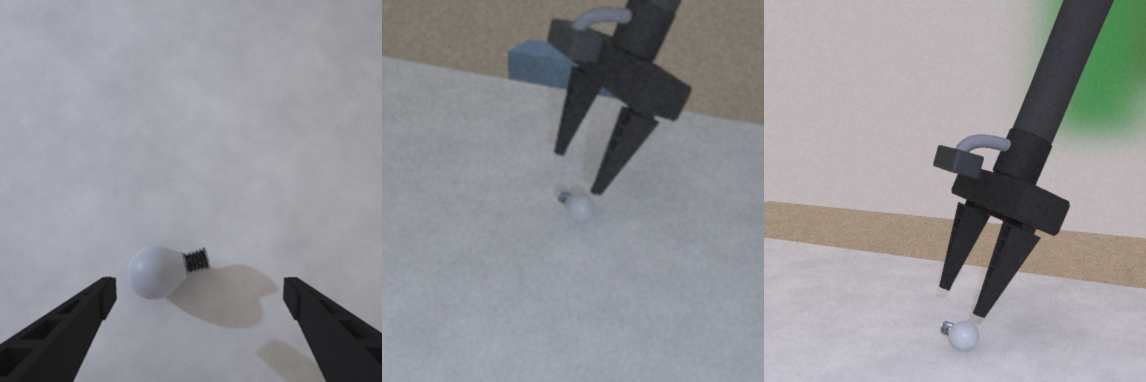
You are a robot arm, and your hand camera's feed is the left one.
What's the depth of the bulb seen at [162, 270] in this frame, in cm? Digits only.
14.2
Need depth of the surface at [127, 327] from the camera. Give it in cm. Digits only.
16.2
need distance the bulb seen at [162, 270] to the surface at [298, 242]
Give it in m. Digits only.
0.093
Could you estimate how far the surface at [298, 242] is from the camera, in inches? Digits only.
6.9
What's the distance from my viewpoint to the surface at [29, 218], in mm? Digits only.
177
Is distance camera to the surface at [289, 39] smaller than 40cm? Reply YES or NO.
YES.
